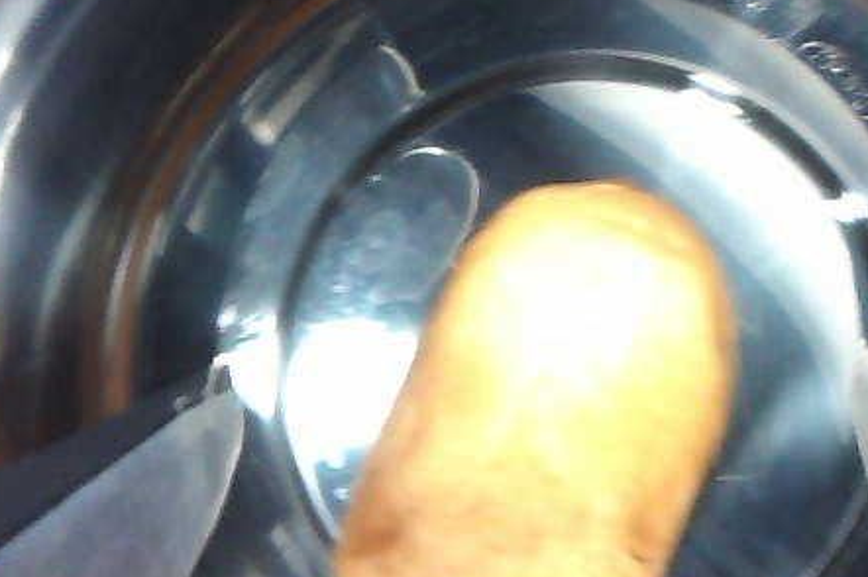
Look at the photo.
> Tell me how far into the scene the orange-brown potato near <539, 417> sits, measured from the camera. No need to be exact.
approx. 5 inches
